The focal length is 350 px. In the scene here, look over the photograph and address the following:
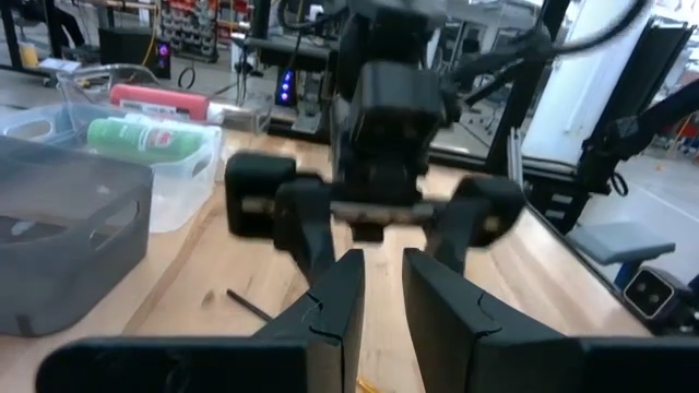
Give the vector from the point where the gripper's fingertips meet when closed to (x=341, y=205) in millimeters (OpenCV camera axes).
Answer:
(-17, -16, 110)

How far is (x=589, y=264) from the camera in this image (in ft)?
1.58

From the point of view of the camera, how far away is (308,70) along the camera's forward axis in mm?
1080

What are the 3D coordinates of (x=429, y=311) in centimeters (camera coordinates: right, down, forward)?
(1.8, 2.5, 8.1)

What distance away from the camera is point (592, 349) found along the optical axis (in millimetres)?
35

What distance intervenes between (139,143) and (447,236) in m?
0.44

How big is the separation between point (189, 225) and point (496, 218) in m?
0.32

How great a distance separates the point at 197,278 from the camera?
0.31 meters

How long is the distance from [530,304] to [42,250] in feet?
1.39

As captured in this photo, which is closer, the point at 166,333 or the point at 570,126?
the point at 166,333

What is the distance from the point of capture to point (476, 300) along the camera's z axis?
71mm

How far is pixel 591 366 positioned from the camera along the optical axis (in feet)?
0.12

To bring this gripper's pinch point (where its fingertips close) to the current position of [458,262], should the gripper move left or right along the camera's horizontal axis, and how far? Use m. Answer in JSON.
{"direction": "right", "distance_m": 0.048}

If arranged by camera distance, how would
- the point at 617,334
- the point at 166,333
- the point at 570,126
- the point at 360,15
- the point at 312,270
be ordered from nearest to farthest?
the point at 312,270 < the point at 360,15 < the point at 166,333 < the point at 617,334 < the point at 570,126

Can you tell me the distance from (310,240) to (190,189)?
248 millimetres

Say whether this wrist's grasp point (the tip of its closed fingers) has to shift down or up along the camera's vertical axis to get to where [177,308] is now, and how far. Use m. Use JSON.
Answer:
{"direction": "down", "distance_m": 0.067}

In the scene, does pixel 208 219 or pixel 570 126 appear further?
pixel 570 126

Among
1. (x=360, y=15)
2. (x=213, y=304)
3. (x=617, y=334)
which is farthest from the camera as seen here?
(x=617, y=334)

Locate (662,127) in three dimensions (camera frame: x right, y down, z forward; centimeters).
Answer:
(65.2, -15.4, 73.6)

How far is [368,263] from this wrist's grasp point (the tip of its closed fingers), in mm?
282

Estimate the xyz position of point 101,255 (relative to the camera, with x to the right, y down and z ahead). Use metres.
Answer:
(-0.189, 0.042, 0.263)

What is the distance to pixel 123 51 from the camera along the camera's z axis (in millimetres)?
3518

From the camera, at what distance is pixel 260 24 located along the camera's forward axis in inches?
41.28

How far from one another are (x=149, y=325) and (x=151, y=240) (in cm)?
11.9

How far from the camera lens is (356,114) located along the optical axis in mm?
198

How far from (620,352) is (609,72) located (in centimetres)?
410.8

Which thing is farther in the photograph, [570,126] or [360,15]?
[570,126]
